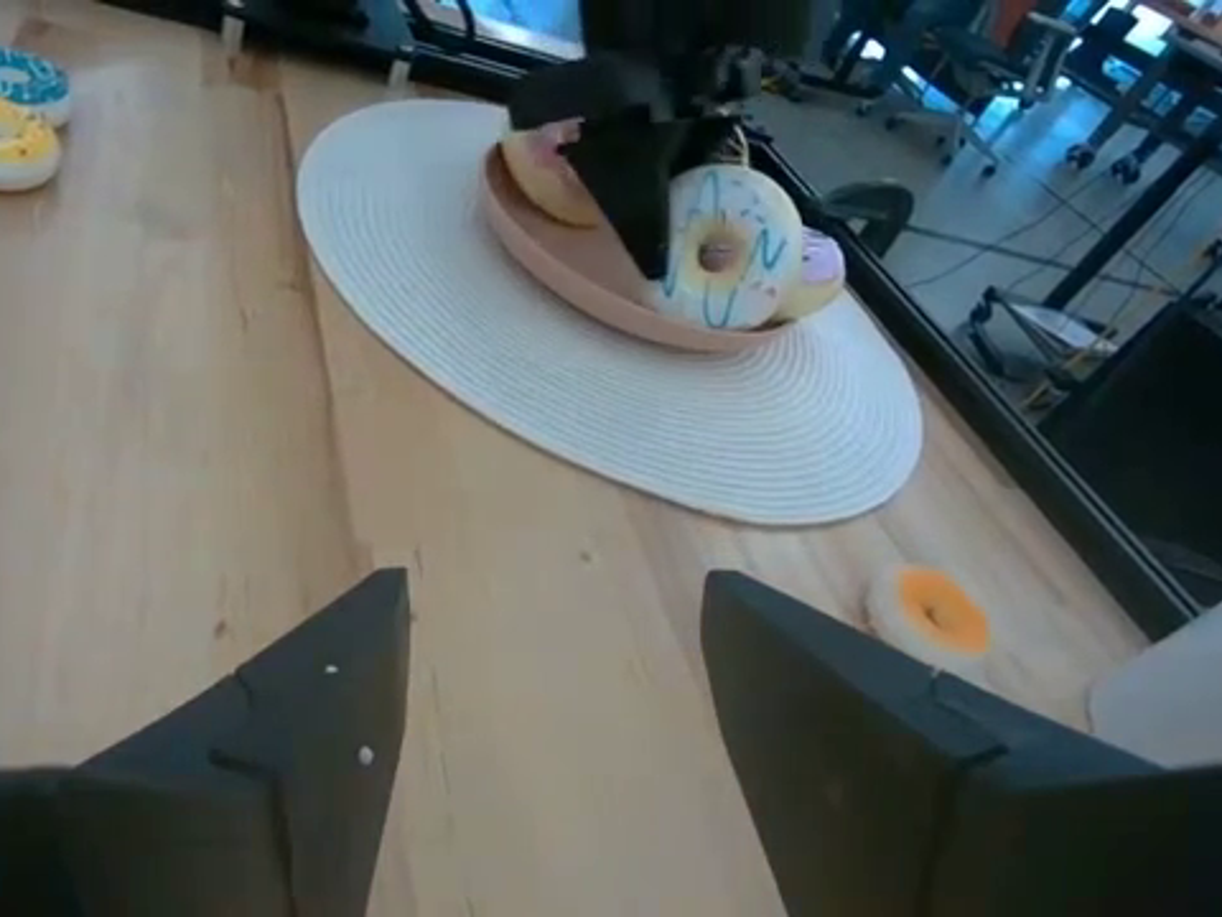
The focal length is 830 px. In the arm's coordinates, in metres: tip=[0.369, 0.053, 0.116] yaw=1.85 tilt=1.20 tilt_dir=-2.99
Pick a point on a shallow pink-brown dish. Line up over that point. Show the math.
Shallow pink-brown dish: at (579, 276)
Where the gripper would land: below the picture
Gap right in the picture: about 0.065 m
Gap up in the picture: about 0.284 m
Picture right, in the arm's axes = (cos(yaw), sin(yaw)) = (cos(1.85), sin(1.85)) = (-0.276, 0.961)
Picture up, in the arm's axes = (-sin(yaw), cos(yaw)) = (-0.961, -0.276)
Move = gap right * picture right + gap up * picture up = 0.065 * (-0.276, 0.961) + 0.284 * (-0.961, -0.276) = (-0.291, -0.016) m
Target = tip + move = (0.369, 0.053) + (-0.291, -0.016) = (0.078, 0.037) m
Length of the move = sqrt((-0.291)^2 + (-0.016)^2) = 0.291 m
Lined up before moving (within 0.02 m)? 0.291 >= 0.02, so no
